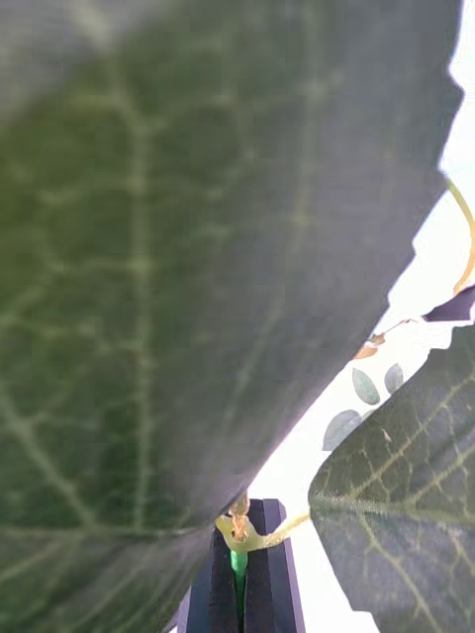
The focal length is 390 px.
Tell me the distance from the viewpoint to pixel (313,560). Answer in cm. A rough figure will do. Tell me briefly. Around 43 centimetres.
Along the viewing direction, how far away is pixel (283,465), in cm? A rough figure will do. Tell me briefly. 57 centimetres.
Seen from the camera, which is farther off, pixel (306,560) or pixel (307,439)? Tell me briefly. That would be pixel (307,439).
